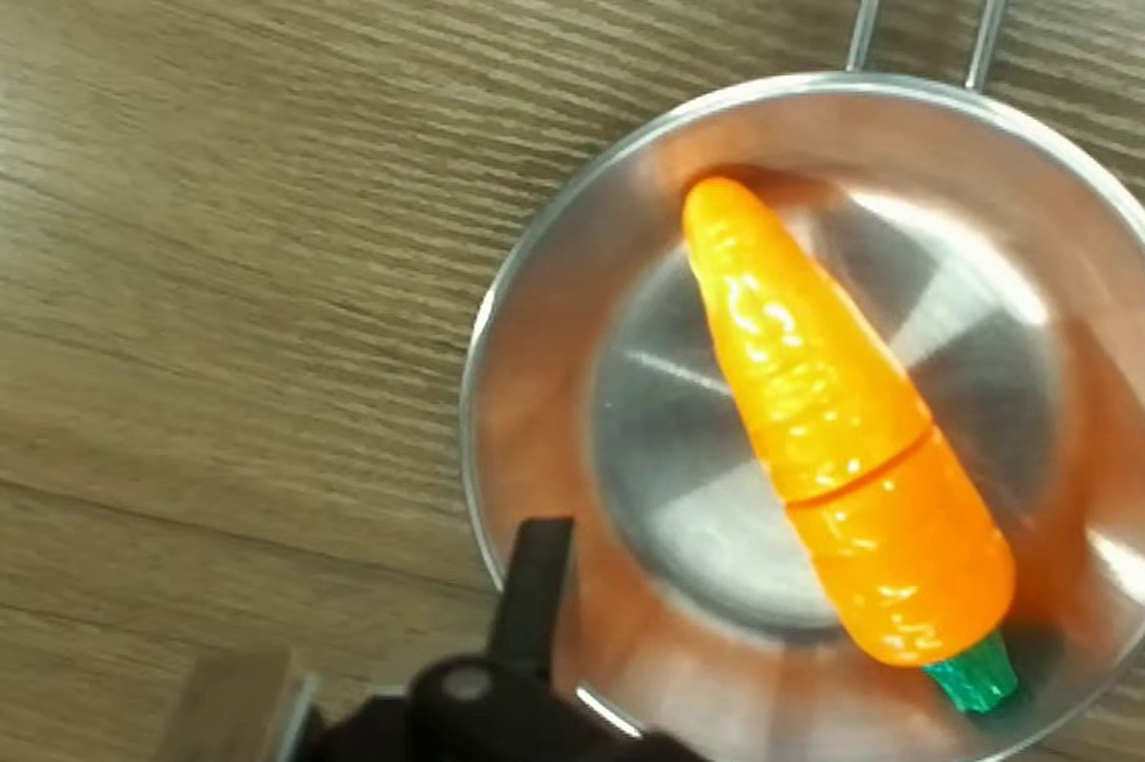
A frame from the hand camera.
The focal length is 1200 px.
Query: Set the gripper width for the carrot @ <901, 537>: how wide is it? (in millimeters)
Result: ~31 mm
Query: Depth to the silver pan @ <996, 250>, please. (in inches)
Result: ~9.1 in
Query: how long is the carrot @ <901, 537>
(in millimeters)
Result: ~115 mm
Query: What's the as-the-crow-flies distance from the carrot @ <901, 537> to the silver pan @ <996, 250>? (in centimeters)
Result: ~6.0 cm
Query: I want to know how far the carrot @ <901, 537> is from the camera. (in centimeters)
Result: ~21.6 cm
